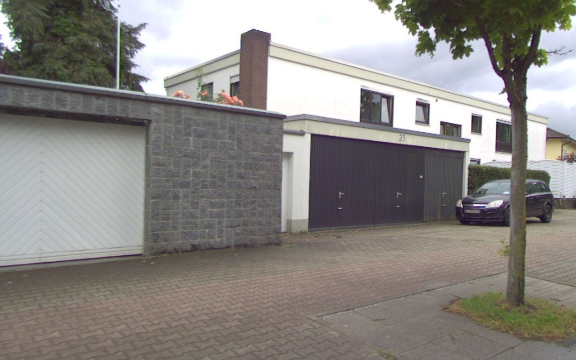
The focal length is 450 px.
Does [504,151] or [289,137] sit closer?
[289,137]

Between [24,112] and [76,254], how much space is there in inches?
78.6

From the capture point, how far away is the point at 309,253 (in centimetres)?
767

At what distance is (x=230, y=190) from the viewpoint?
25.5 feet

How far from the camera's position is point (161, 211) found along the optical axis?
23.2ft

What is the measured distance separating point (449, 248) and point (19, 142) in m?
7.37

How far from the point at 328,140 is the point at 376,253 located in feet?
16.2

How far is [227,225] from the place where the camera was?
7.75m

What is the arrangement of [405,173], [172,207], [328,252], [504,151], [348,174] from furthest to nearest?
[504,151], [405,173], [348,174], [328,252], [172,207]

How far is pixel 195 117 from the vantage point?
7355 mm

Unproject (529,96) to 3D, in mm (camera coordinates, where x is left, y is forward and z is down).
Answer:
(-2729, 4917, -908)

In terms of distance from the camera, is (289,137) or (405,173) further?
(405,173)

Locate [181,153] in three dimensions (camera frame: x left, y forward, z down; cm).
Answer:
(167, 723, -40)

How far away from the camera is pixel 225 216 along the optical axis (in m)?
7.72

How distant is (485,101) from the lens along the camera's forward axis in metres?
28.3

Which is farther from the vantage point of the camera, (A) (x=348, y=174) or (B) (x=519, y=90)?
(A) (x=348, y=174)

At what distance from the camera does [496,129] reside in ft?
96.5

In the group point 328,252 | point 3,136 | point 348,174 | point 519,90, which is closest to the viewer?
point 519,90

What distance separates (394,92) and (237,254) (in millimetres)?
17740

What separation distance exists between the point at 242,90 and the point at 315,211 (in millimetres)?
8151

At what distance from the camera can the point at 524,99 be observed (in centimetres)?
485

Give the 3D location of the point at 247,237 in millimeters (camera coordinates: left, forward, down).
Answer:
(709, 7987, 969)

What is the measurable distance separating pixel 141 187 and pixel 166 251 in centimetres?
105
